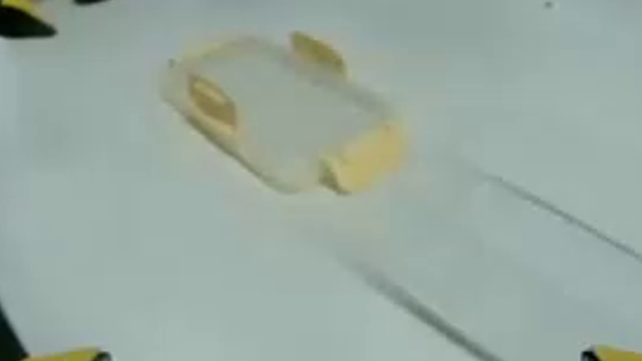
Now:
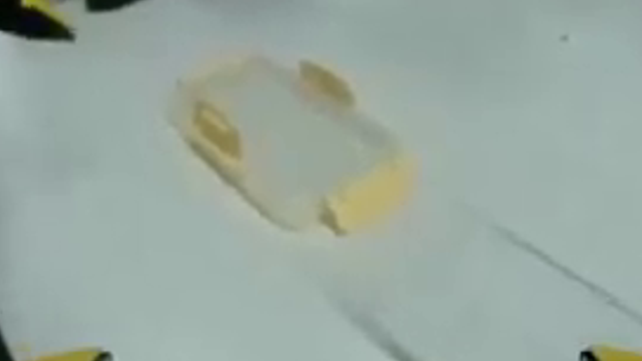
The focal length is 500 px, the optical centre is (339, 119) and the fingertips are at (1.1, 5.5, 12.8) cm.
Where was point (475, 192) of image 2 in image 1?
[472, 149]
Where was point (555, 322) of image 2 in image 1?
[563, 269]
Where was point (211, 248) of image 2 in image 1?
[211, 215]
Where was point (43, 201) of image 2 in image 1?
[38, 185]
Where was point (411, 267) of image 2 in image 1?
[415, 222]
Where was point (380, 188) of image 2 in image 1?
[378, 149]
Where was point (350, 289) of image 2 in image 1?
[354, 246]
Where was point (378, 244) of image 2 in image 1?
[379, 201]
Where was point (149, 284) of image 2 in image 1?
[150, 254]
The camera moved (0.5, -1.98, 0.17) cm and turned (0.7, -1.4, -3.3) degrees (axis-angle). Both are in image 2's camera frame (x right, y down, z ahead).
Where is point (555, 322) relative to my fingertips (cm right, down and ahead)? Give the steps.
Match in image 1: (563, 269)
Lens distortion: too large to triangulate
Depth ≈ 23.6 cm
Right of the camera ≈ 11.7 cm
Down from the camera ≈ 10.9 cm
Offset = (right, down, depth) − fingertips = (11.7, 10.9, 23.6) − (1.1, 5.5, 12.8) = (10.6, 5.4, 10.8) cm
Would closing now pinch that exact spot? no
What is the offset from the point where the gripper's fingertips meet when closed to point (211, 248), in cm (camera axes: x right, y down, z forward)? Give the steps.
Match in image 1: (211, 215)
Lens distortion: too large to triangulate
Depth ≈ 27.0 cm
Right of the camera ≈ -7.3 cm
Down from the camera ≈ 7.3 cm
Offset = (right, down, depth) − fingertips = (-7.3, 7.3, 27.0) − (1.1, 5.5, 12.8) = (-8.4, 1.8, 14.2) cm
Would closing now pinch that exact spot? no
